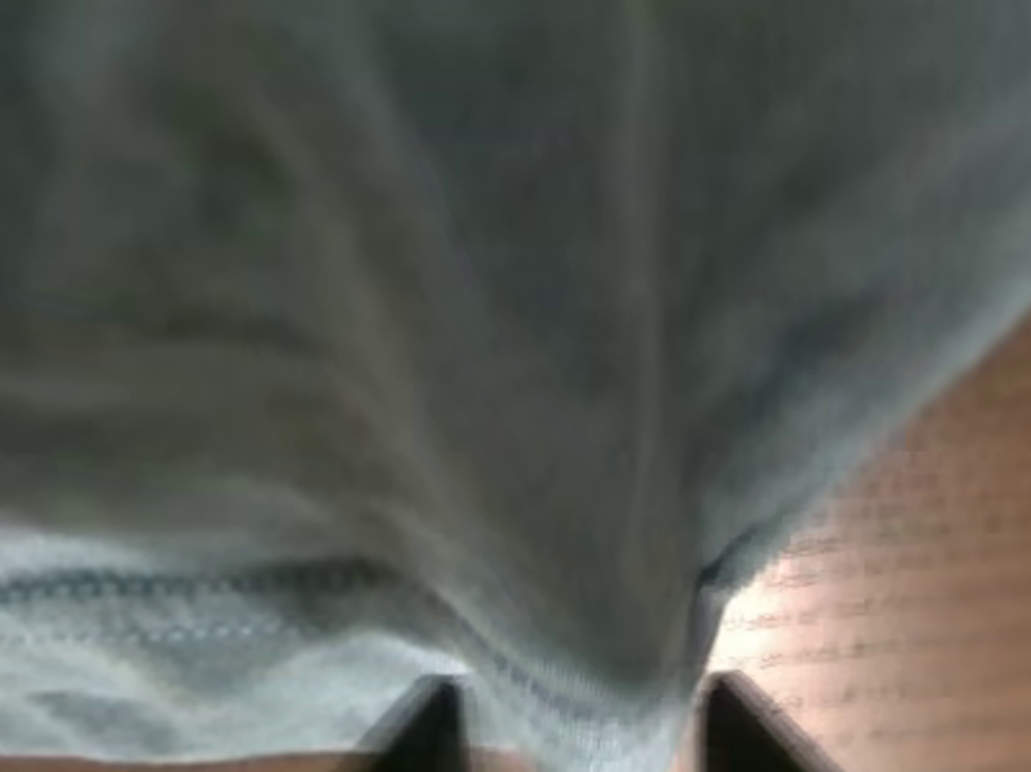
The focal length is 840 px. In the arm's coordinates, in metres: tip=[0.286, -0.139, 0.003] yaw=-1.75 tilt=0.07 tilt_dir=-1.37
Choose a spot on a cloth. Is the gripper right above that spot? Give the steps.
Cloth: at (357, 301)
Where the gripper would land: (574, 682)
Gap right in the image ≈ -0.022 m
Gap up in the image ≈ 0.047 m
Image right, in the arm's axes = (cos(yaw), sin(yaw)) = (cos(-1.75), sin(-1.75)) = (-0.178, -0.984)
Image up, in the arm's axes = (-sin(yaw), cos(yaw)) = (0.984, -0.178)
Move = gap right × image right + gap up × image up = -0.022 × (-0.178, -0.984) + 0.047 × (0.984, -0.178) = (0.050, 0.013) m
Target = tip + move = (0.286, -0.139) + (0.050, 0.013) = (0.336, -0.126) m
Distance to move = √(0.050² + 0.013²) = 0.052 m
Lined up (within 0.02 m)? 0.052 ≥ 0.02, so no
